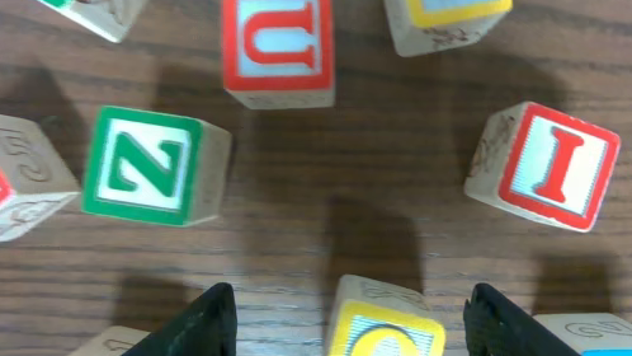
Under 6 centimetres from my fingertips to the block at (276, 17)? No
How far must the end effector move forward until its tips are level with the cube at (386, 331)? 0.9 centimetres
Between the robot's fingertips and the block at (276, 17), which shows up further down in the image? The robot's fingertips
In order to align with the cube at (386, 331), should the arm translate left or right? Right
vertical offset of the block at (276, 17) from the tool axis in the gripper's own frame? 5.8 centimetres up
